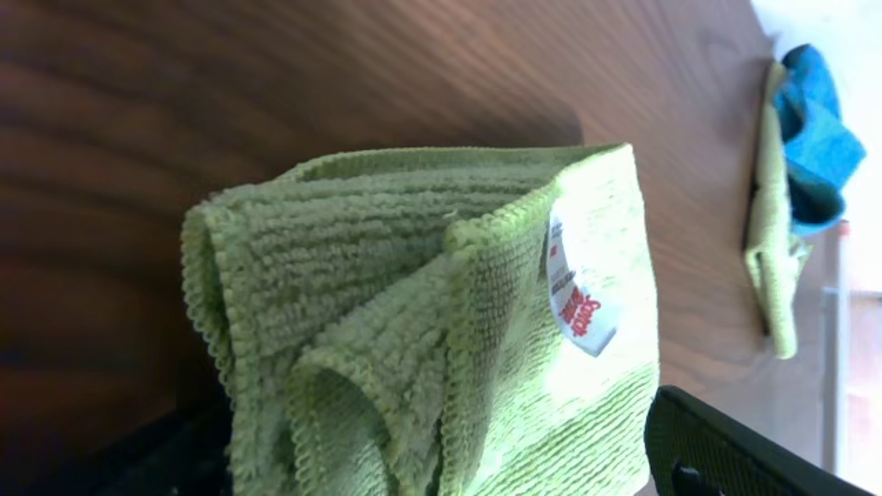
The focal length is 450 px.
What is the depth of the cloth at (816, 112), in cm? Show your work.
Real size ≈ 18.0 cm
Endpoints: (807, 46), (833, 224)
Size in the image = √((833 - 807)² + (224 - 46)²) = 180 px
Distance = focal length × real size / size in the image = 450 × 18.0 / 180 = 45.0 cm
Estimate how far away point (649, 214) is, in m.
0.25
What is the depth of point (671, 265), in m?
0.27
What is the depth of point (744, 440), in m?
0.07
